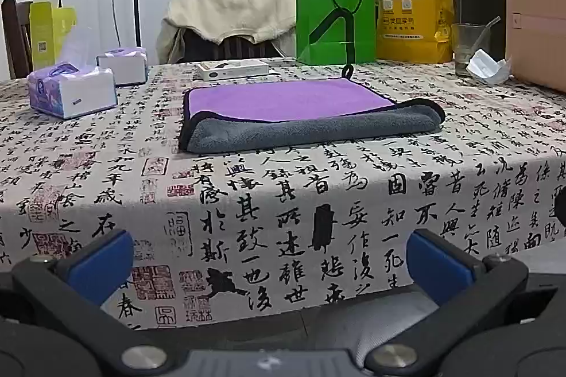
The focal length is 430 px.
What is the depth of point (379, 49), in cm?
105.7
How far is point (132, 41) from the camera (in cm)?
204.1
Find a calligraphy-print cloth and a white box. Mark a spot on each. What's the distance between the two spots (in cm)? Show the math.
Calligraphy-print cloth: at (274, 230), depth ≈ 34.9 cm
White box: at (252, 66), depth ≈ 84.6 cm
Offset across the image ≈ 21.0 cm
Depth offset = 84.6 − 34.9 = 49.7 cm
Total distance = √(offset across the image² + depth offset²) = √(21.0² + 49.7²) = 54.0 cm
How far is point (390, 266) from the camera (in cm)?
37.3
